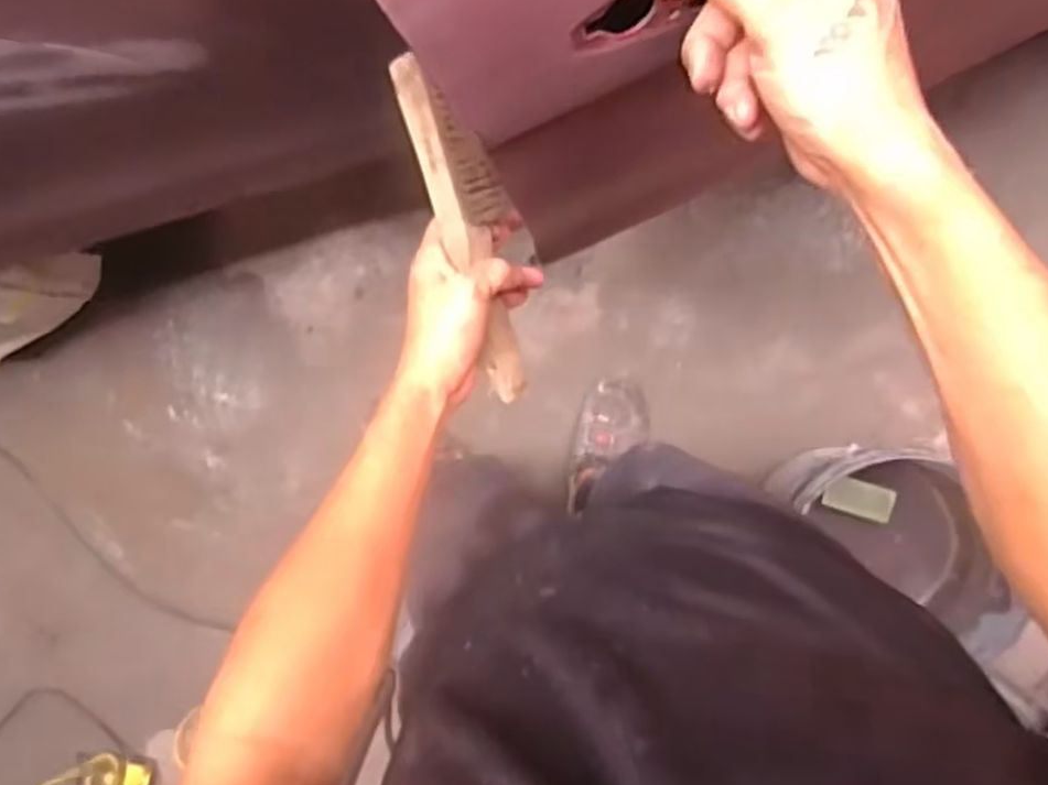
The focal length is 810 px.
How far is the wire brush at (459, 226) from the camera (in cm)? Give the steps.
Edge pixels: (409, 54), (521, 394)
Actual span across the view ≈ 24.6 cm
Apparent span = √((521 - 409)² + (394 - 54)²) = 358 px
Distance = focal length · actual span / apparent span = 810 · 24.6 / 358 = 55.7 cm
